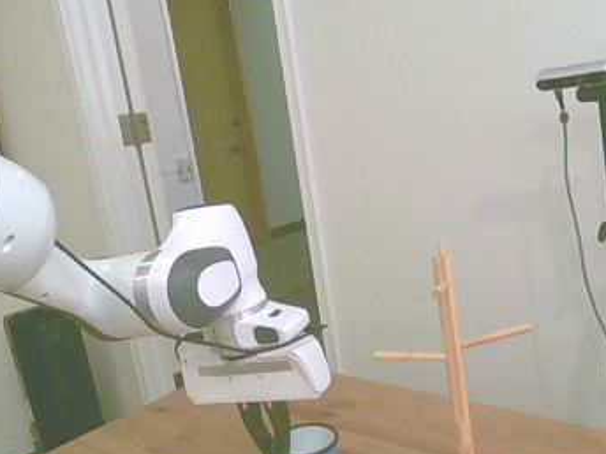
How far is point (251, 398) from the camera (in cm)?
87.4
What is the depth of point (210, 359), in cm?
87.8
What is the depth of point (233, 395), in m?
0.882
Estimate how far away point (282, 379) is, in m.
0.845
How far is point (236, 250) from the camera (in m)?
0.811
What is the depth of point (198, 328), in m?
0.746
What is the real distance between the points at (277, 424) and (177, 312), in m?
0.234
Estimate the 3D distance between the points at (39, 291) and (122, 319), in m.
0.091
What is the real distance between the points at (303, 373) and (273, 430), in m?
0.106
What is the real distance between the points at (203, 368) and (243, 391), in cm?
6.3
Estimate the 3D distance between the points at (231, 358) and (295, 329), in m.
0.093
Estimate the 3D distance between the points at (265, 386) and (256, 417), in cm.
5.7
